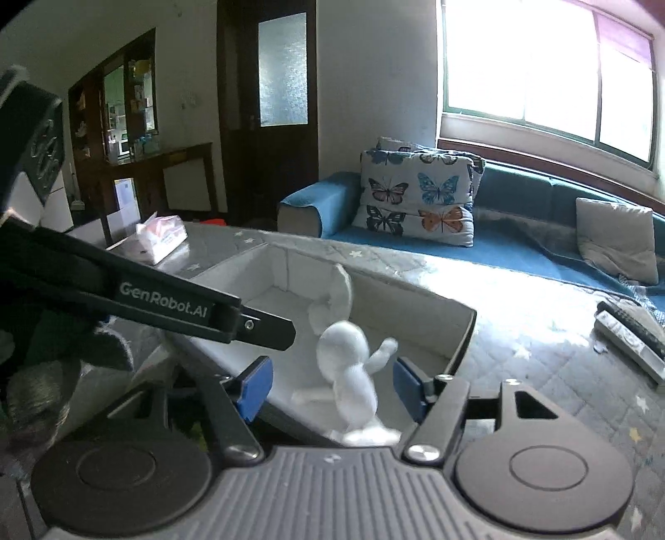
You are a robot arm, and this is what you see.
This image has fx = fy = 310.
The tissue pack at (160, 239) has a depth from the camera of 0.53 metres.
Of point (287, 188) and the rabbit at (348, 365), the one farther from the camera is point (287, 188).
The picture puts point (545, 293) at a depth of 0.42 metres.
The camera depth at point (276, 197) is 2.44 metres.
Point (106, 219) is at a depth of 2.13 metres.
